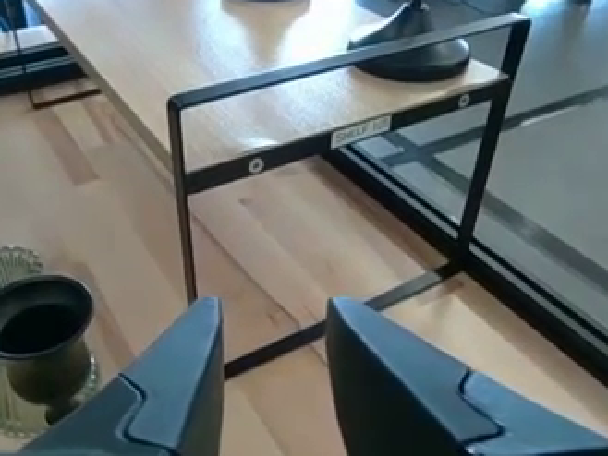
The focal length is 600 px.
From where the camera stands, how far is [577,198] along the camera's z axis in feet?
6.643

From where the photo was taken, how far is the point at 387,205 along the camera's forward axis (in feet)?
1.601

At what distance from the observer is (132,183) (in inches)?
19.56

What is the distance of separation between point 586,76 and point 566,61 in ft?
0.519

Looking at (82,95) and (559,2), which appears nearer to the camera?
(82,95)

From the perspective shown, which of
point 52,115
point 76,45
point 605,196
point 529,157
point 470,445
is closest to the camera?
point 470,445

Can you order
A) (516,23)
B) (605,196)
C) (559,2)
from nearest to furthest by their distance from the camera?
(516,23), (605,196), (559,2)

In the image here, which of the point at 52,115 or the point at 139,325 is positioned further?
the point at 52,115

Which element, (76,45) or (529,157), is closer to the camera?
(76,45)

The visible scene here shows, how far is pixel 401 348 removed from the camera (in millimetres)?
86

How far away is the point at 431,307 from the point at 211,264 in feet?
0.499

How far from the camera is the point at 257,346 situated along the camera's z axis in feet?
1.217

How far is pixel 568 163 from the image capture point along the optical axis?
218.2 cm

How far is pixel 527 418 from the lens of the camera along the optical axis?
0.224 ft

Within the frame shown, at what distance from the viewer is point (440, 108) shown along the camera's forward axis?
32.7cm

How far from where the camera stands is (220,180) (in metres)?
0.268

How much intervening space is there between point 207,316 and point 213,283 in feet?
1.054

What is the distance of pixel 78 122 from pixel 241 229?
0.236 metres

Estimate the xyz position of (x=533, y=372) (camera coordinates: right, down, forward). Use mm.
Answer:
(133, 85, 371)

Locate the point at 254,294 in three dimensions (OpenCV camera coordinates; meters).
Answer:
(-0.035, 0.045, 0.405)

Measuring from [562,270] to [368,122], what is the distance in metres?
1.605

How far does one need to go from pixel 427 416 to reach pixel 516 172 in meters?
2.179

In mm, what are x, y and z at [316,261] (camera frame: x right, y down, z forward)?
(8, 24, 435)
